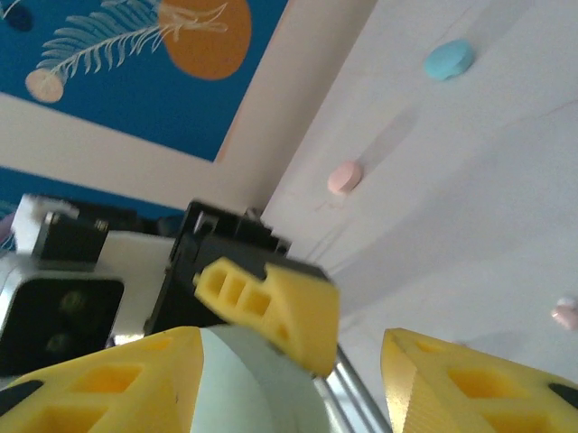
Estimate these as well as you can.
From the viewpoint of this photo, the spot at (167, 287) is 6.5 in away.
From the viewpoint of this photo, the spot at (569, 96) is 13.9 in away.
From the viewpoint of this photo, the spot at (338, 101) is 25.8 in away.
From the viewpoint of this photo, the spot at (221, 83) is 25.9 in away.
